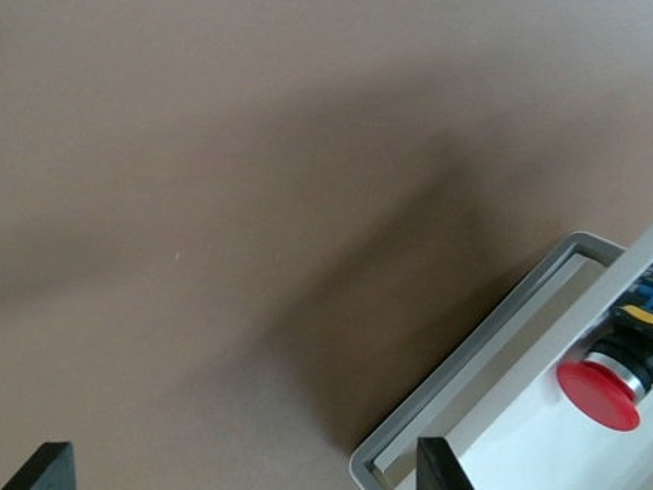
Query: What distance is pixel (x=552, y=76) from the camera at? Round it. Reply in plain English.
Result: That's 41cm.
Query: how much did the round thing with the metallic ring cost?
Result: can't tell from the photo
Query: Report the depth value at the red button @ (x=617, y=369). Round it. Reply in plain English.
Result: The camera is 33cm from the red button @ (x=617, y=369).
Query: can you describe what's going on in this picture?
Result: most of the view is a plain brownish surface with a soft dark shadow across it. in the lower right there's a grey and white box-like thing with rounded corners, and a red mushroom-shaped button with a metallic ring sticks out next to it. two dark gripper fingertips show at the bottom edge.
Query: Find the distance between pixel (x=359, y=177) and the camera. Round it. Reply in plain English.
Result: It's 36cm away.
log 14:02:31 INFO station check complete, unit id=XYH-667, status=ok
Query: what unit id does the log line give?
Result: the unit id in the log is XYH-667.
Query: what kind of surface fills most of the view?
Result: it's a plain, smooth-looking brownish surface.
